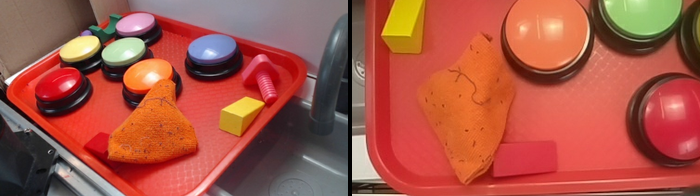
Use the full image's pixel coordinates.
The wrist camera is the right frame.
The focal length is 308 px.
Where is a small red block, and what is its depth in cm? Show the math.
Location: (525, 158)
Edge pixels: (523, 142), (525, 175)
Span in the image = sqrt((525 - 523)**2 + (175 - 142)**2) = 33 px
Actual span ~ 3.0 cm
Depth = focal length * actual span / span in the image = 308 * 3.0 / 33 = 28.0 cm
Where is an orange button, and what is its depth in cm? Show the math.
Location: (547, 32)
Edge pixels: (510, 8), (585, 57)
Span in the image = sqrt((585 - 510)**2 + (57 - 8)**2) = 90 px
Actual span ~ 7.9 cm
Depth = focal length * actual span / span in the image = 308 * 7.9 / 90 = 27.0 cm
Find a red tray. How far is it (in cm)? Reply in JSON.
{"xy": [590, 162], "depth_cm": 29.7}
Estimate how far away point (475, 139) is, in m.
0.25
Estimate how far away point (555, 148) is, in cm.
29.3
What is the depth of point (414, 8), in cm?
28.8
